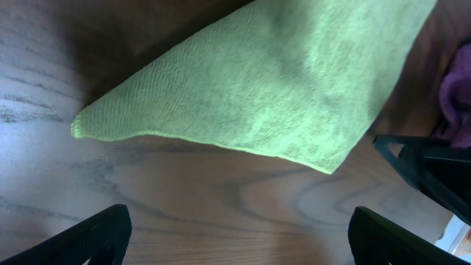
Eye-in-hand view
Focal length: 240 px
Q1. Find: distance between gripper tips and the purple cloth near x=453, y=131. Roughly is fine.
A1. 438 mm in a straight line.

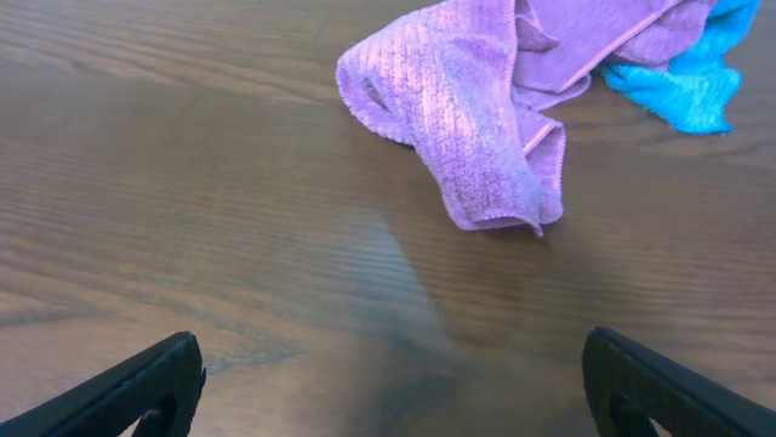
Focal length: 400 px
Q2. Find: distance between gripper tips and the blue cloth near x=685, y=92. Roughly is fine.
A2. 329 mm in a straight line.

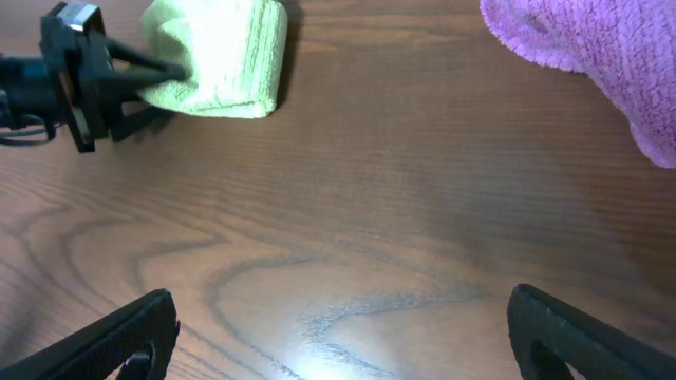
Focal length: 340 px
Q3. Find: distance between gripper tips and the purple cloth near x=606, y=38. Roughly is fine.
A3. 172 mm in a straight line.

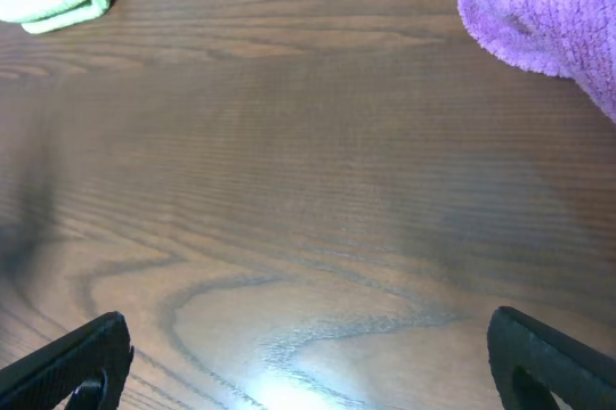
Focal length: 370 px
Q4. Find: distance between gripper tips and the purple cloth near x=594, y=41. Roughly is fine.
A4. 171 mm in a straight line.

